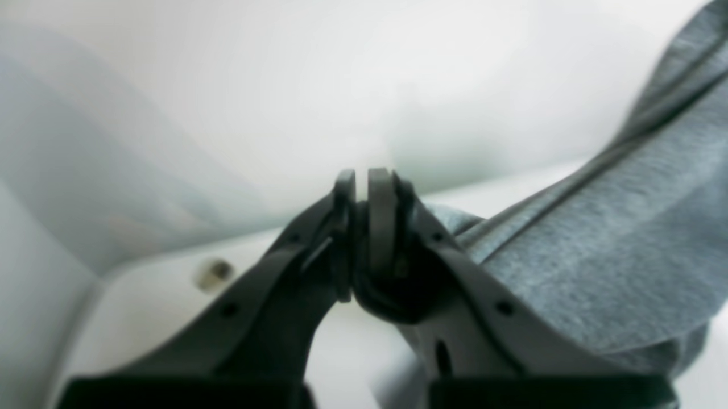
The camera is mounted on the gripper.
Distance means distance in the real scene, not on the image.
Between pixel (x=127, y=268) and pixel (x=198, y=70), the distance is 458 mm.
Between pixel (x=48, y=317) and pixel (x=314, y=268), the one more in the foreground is pixel (x=314, y=268).
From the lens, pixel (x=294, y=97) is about 444 mm away.
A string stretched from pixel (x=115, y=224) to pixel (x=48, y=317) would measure 184 mm.
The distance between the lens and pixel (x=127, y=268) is 621 mm.
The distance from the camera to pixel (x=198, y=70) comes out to 406 mm.
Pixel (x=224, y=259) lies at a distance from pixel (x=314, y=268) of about 576 mm.
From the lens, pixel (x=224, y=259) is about 589 mm away.
